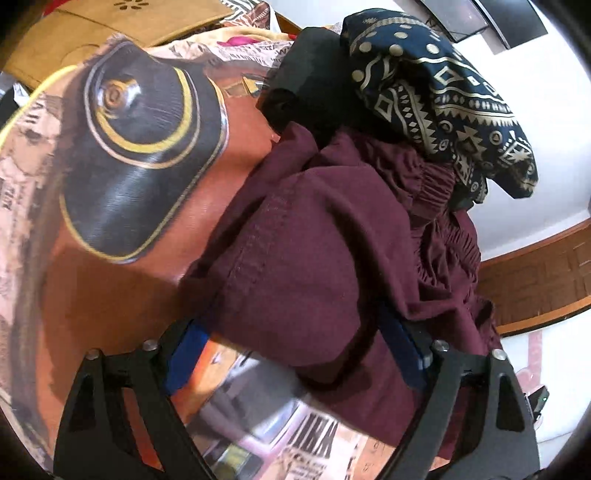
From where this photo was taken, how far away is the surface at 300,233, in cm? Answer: 9.2 cm.
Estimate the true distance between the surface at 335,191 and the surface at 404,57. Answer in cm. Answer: 9.2 cm.
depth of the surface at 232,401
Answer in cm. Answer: 10.3 cm.
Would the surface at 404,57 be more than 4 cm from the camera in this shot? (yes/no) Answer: Yes.
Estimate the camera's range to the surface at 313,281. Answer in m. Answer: 0.093 m.
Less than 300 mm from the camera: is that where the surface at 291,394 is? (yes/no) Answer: Yes.
